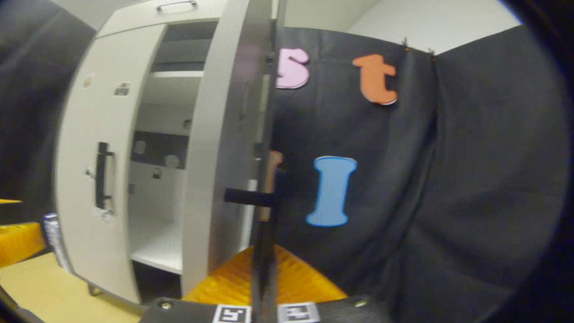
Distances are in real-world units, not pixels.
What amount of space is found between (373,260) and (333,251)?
0.205 m

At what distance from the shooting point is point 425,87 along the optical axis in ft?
2.521

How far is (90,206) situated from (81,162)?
0.107m

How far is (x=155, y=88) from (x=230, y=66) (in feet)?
1.488

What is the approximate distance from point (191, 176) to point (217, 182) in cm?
1.3

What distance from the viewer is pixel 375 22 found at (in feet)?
4.431

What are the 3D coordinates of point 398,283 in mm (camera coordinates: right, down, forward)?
(523, 606, 689)

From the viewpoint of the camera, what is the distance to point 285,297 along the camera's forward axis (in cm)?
7.5

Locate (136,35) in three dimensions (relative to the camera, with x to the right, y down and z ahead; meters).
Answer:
(-0.336, -0.341, 0.305)

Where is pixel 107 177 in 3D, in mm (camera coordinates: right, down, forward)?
(-330, 35, 282)

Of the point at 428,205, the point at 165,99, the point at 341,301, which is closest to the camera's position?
the point at 341,301

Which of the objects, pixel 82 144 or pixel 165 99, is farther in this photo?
pixel 165 99

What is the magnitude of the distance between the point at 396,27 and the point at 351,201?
1469mm

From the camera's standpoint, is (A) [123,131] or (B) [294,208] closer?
(A) [123,131]

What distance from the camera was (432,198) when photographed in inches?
27.92

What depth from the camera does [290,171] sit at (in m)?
0.742

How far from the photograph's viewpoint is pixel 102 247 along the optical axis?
0.276 meters

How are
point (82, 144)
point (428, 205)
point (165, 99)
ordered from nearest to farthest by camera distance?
point (82, 144)
point (165, 99)
point (428, 205)

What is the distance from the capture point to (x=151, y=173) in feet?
2.023

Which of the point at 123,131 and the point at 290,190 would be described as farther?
the point at 290,190

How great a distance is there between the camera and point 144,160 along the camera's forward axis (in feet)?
2.023

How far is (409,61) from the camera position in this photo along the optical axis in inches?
30.70

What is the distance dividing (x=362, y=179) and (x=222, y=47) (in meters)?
0.753
